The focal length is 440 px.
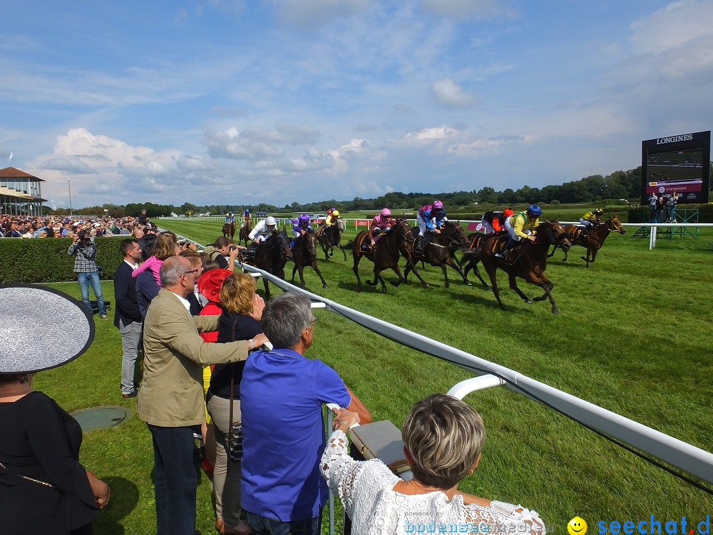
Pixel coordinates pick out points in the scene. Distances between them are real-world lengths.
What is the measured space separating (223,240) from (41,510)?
5371 mm

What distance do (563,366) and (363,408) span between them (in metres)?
4.41

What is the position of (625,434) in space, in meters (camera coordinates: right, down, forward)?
(0.74, 0.46, 1.21)

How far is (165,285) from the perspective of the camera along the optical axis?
8.90ft

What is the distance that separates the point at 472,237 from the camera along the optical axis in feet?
38.1

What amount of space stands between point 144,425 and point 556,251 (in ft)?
45.8

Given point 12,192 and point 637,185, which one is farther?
point 12,192

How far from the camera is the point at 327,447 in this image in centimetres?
151

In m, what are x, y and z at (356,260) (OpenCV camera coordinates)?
(0.01, -0.20, 12.24)

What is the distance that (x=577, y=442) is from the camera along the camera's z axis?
375 centimetres

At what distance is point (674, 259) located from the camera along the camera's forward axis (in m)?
11.7

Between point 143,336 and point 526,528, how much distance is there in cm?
221

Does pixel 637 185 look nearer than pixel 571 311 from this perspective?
No

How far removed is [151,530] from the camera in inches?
122

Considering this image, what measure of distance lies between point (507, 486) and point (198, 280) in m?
3.28

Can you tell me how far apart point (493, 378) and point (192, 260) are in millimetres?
3380

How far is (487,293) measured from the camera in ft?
32.5

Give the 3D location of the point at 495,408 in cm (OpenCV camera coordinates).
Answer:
(140, 142, 443)

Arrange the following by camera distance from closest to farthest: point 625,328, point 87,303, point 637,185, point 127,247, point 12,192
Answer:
point 127,247
point 625,328
point 87,303
point 637,185
point 12,192

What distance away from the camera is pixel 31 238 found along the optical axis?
14534 mm

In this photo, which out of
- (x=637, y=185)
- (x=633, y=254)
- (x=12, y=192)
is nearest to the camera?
(x=633, y=254)

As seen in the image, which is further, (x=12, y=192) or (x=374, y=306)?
(x=12, y=192)

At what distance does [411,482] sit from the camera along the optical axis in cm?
121
